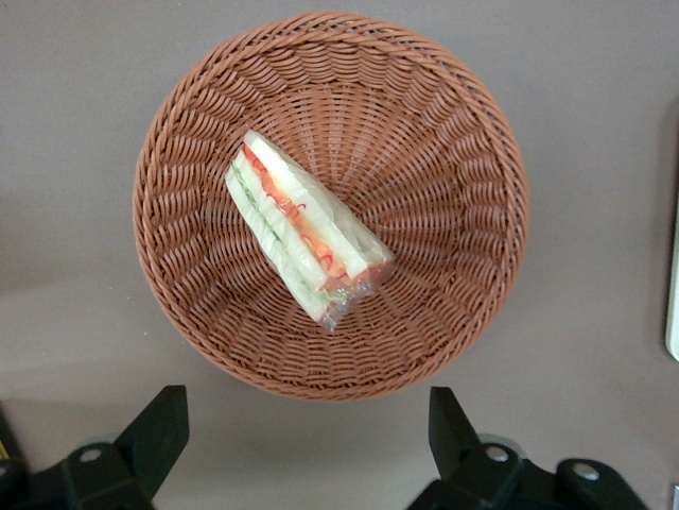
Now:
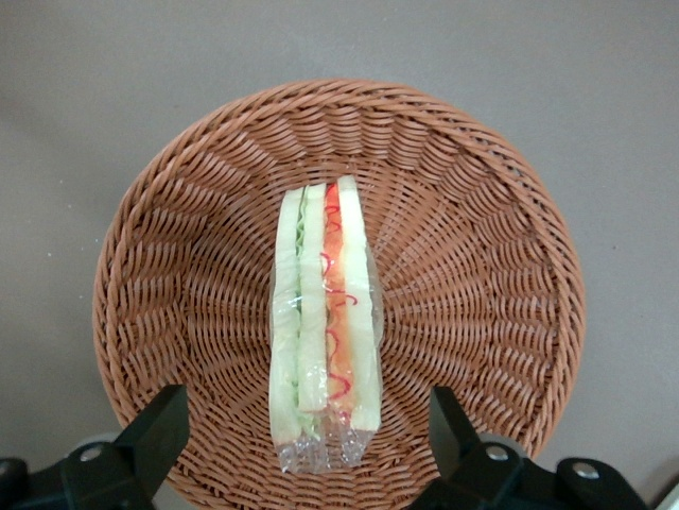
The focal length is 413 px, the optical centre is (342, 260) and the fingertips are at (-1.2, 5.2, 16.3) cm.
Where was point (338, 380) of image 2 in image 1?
[324, 258]
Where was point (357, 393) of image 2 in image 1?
[338, 255]
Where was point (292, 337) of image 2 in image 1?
[283, 257]
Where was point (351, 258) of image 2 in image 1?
[284, 182]
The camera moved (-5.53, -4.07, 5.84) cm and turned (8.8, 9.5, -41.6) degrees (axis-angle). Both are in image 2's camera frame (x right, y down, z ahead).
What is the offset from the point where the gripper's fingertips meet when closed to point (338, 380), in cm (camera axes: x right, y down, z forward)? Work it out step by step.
In image 1: (324, 258)
Lens distortion: small
Without the rotation = (324, 258) rotated by (-8.8, -9.5, 41.6) degrees = (243, 281)
Parallax in y = 281 − 380 = -99 px
Pixels from centre = 281 − 260 = 21 px
Depth = (focal length × move down − pixels from centre × move ahead) / parallax = (413 × (-4.07) − 21 × 5.84) / (-99) = (-1680.91 − 122.64) / (-99) = -1803.55 / (-99) = 18.2 cm
Right of the camera = (x − centre x) × depth / focal length = (338 − 342) × 18.2 / 413 = -0.2 cm
Down from the camera = (y − centre y) × depth / focal length = (380 − 260) × 18.2 / 413 = 5.3 cm
From the fingertips = (right, down, depth) − fingertips = (-0.2, 5.3, 18.2) − (-1.2, 5.2, 16.3) = (1.0, 0.1, 1.9) cm
Between the fingers? no
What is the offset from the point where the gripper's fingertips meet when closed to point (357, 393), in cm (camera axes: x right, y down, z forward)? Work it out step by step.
In image 1: (338, 255)
Lens distortion: small
Without the rotation = (338, 255) rotated by (-8.8, -9.5, 41.6) degrees = (256, 288)
Parallax in y = 288 − 393 = -105 px
Pixels from centre = 288 − 260 = 28 px
Depth = (focal length × move down − pixels from centre × move ahead) / parallax = (413 × (-4.07) − 28 × 5.84) / (-105) = (-1680.91 − 163.52) / (-105) = -1844.43 / (-105) = 17.6 cm
Right of the camera = (x − centre x) × depth / focal length = (357 − 342) × 17.6 / 413 = 0.6 cm
Down from the camera = (y − centre y) × depth / focal length = (393 − 260) × 17.6 / 413 = 5.7 cm
From the fingertips = (right, down, depth) − fingertips = (0.6, 5.7, 17.6) − (-1.2, 5.2, 16.3) = (1.8, 0.5, 1.3) cm
Between the fingers? maybe
